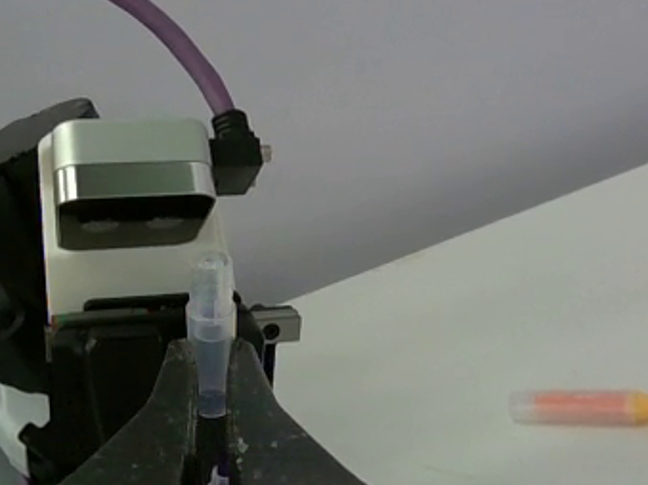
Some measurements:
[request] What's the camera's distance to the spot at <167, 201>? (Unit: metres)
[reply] Around 0.190 metres.
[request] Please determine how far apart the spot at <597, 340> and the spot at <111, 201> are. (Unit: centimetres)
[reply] Around 47.6 centimetres.
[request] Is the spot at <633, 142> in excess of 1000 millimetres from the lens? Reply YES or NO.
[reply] NO.
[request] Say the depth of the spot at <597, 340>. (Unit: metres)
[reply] Around 0.577 metres.
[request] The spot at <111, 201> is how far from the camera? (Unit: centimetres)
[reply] Around 18.3 centimetres.
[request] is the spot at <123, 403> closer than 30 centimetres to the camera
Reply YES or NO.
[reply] YES.
